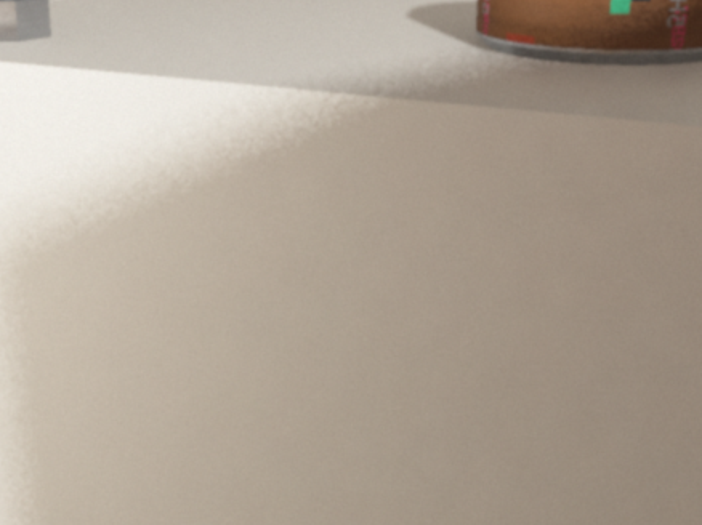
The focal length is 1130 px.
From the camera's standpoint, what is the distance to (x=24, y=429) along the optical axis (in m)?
0.392

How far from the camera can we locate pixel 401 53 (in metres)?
0.363

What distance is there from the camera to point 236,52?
0.366 m

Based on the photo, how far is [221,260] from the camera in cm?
33.3

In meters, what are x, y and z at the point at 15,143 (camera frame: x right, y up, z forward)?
(-0.107, 0.038, 0.354)

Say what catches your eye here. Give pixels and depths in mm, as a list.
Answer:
- nut [10,16]: 384 mm

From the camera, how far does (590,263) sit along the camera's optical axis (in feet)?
0.935

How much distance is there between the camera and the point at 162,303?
1.141 ft

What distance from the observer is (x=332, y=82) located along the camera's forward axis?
0.315m

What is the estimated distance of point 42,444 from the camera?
391 mm
